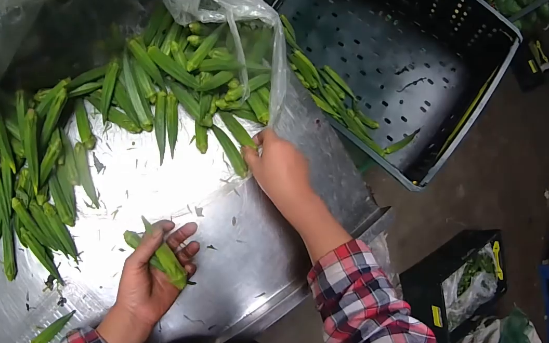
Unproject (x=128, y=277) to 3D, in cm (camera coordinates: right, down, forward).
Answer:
(-16.3, 12.1, 32.0)

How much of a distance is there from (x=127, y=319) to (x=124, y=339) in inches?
0.94

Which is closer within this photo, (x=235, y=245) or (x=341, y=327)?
(x=341, y=327)

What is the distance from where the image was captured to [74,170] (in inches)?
14.98

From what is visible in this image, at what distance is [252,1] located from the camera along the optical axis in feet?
1.248

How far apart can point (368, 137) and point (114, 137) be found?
1.968 feet

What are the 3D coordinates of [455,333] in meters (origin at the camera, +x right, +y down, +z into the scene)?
(0.901, 0.780, 1.231)

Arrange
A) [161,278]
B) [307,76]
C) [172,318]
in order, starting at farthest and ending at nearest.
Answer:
[307,76] > [172,318] > [161,278]

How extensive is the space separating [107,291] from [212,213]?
0.639 ft

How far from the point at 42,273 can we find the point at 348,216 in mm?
493

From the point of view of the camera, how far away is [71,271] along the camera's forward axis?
0.372m

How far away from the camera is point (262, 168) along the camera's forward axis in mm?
416

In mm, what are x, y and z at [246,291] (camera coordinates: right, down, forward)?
(-39, 178, 451)

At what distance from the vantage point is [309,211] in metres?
0.388

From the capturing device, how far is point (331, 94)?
2.703 feet

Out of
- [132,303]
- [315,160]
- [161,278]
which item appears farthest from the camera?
[315,160]

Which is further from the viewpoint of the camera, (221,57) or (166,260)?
(221,57)

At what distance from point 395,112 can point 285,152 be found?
0.497 m

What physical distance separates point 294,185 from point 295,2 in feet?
2.179

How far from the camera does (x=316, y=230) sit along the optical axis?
380 millimetres

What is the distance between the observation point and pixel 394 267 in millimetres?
1420

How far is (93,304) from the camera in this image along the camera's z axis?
1.227 ft

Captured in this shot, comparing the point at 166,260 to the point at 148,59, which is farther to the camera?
the point at 148,59
